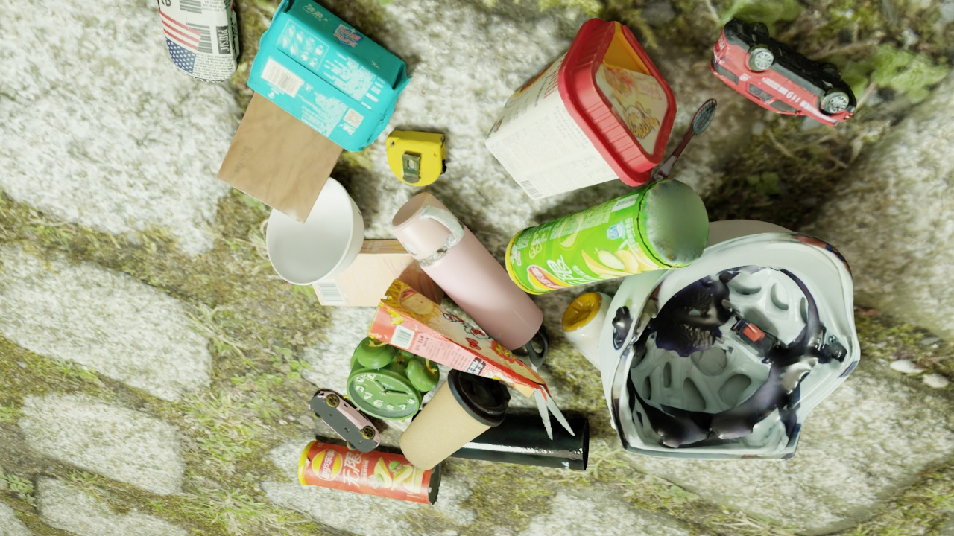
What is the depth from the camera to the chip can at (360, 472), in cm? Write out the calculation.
Edges: (299, 460), (440, 482)
True size across the line of sight: about 22.5 cm
Size in pixels = sqrt((440 - 299)^2 + (482 - 460)^2) = 143 px
Focal length: about 680 px
Depth = focal length * true size / size in pixels = 680 * 22.5 / 143 = 107.0 cm
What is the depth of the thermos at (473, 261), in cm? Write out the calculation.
Edges: (403, 205), (531, 339)
True size across the line of sight: about 20.0 cm
Size in pixels = sqrt((531 - 403)^2 + (339 - 205)^2) = 185 px
Depth = focal length * true size / size in pixels = 680 * 20.0 / 185 = 73.5 cm
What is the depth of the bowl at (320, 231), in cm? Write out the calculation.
Edges: (269, 259), (359, 209)
True size across the line of sight: about 11.2 cm
Size in pixels = sqrt((359 - 269)^2 + (259 - 209)^2) = 103 px
Depth = focal length * true size / size in pixels = 680 * 11.2 / 103 = 73.9 cm
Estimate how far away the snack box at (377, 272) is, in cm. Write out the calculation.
Edges: (313, 289), (441, 290)
True size across the line of sight: about 15.0 cm
Size in pixels = sqrt((441 - 313)^2 + (290 - 289)^2) = 128 px
Depth = focal length * true size / size in pixels = 680 * 15.0 / 128 = 79.7 cm
